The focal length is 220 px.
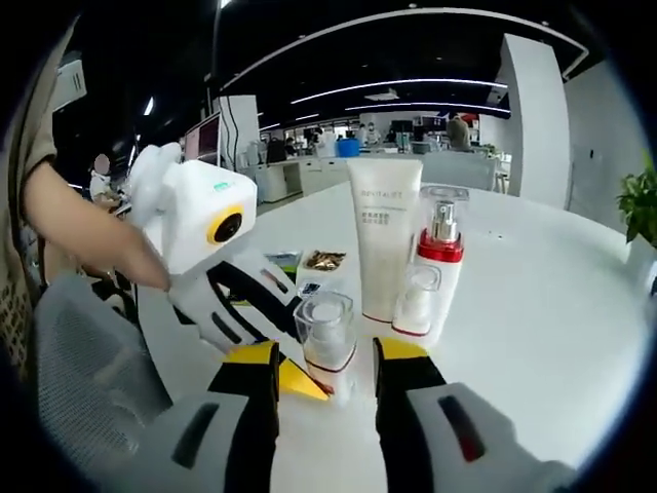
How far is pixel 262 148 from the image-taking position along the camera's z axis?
3.533 metres

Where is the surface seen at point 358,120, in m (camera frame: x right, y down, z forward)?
(0.816, -3.211, 4.871)

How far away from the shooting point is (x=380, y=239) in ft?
0.569

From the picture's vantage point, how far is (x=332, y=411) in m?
0.151

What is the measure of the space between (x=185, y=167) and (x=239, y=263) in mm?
82

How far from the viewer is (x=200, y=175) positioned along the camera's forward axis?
0.101 m

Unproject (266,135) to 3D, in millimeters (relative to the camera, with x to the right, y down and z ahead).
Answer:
(-1566, -2847, 4914)

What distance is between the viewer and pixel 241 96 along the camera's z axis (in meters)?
3.566

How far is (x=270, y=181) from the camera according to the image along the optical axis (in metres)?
3.520

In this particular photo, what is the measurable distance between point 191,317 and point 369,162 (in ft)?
0.551

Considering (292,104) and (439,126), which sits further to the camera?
(292,104)

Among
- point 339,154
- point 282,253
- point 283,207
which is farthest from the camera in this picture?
point 339,154

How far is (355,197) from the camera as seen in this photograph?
0.174 meters

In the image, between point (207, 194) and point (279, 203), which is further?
point (279, 203)

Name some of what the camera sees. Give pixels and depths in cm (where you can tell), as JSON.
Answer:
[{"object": "small gold sachet", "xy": [326, 262], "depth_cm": 38.9}, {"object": "white tabletop", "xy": [544, 298]}, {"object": "tall white tube", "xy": [383, 237], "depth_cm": 17.2}, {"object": "small white bottle", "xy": [417, 300], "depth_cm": 12.4}, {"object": "white pillar", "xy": [534, 92]}, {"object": "red collar", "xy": [440, 247], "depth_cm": 14.3}]

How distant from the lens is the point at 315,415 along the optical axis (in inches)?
5.85

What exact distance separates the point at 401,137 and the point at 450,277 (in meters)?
5.282

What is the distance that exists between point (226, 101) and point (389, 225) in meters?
4.955
